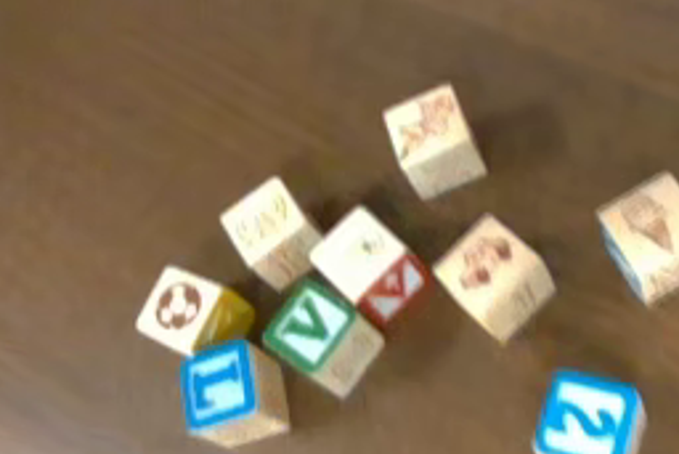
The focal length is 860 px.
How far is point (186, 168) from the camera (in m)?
0.42
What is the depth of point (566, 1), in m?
0.39
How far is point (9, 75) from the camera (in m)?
0.48
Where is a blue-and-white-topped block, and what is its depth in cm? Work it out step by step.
Pixel: (590, 431)
Edge pixels: (541, 414), (638, 441)
Apparent size = √((638 − 541)² + (441 − 414)²) = 101 px
Physical size ≈ 3.3 cm
Depth = focal length × physical size / apparent size = 860 × 3.3 / 101 = 28.1 cm
